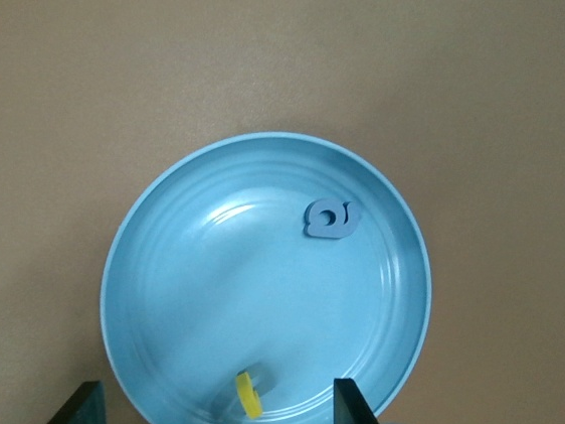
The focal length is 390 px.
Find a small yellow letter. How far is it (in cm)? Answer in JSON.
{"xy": [246, 393], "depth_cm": 23.2}
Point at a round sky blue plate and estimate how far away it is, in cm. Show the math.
Position in the image: (168, 312)
Opposite edges: (128, 397), (402, 198)
Span in the image = sqrt((402 - 128)^2 + (397 - 198)^2) = 339 px
Real span ≈ 19.6 cm
Depth = focal length * real span / span in the image = 390 * 19.6 / 339 = 22.5 cm
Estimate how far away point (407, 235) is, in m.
0.241
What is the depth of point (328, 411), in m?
0.254
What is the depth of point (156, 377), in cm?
23.3
